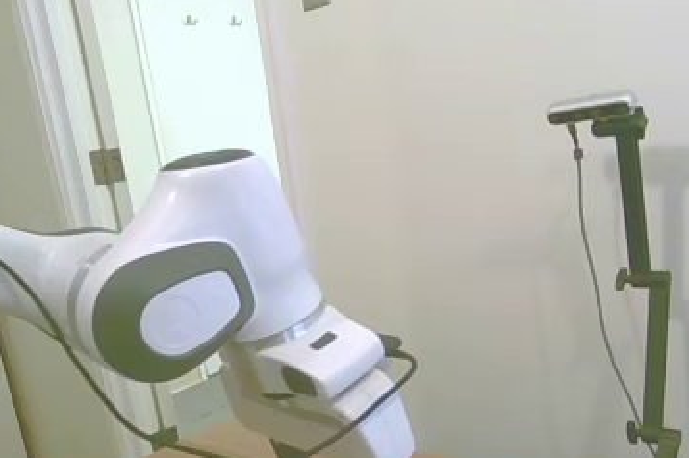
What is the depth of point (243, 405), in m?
0.67
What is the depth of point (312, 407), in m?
0.59
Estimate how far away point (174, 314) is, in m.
0.49
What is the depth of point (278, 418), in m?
0.64
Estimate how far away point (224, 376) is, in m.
0.67
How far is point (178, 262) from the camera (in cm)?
48.8
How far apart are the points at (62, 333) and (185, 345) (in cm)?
11.3
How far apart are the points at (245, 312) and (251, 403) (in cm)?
16.2
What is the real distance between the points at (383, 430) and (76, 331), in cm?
22.5
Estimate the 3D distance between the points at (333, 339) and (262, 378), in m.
0.06
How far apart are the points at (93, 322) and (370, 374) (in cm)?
19.8
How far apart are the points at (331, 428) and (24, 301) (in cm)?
24.5
